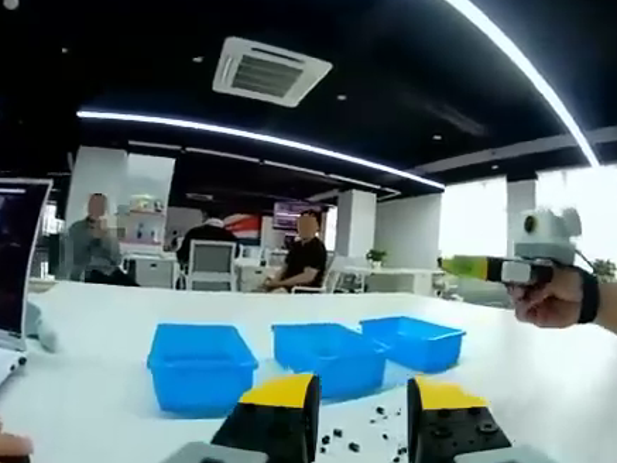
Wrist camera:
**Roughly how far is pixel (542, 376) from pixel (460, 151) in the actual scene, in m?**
4.34 metres

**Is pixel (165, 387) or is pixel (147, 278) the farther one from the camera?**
Pixel (147, 278)

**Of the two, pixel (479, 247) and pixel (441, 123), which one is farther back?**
Pixel (479, 247)

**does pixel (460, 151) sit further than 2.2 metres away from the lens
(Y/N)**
Y

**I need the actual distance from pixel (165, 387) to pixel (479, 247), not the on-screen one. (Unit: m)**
4.90 metres

